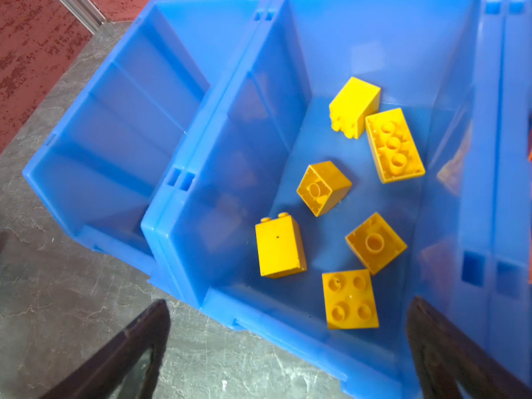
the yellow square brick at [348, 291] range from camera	16.1cm
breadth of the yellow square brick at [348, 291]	3.1cm
